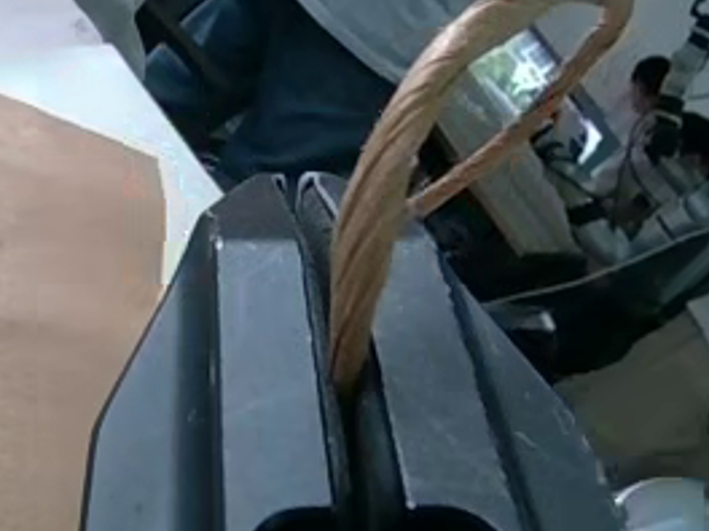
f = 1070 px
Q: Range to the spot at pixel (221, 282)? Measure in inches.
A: 2.8 in
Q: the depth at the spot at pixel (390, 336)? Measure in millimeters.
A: 71 mm
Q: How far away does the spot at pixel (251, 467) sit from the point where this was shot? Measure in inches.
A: 2.4 in
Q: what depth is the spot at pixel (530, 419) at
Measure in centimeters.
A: 6.9 cm
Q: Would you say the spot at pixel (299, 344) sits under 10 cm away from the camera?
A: yep
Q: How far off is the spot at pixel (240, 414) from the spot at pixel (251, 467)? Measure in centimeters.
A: 0.3 cm
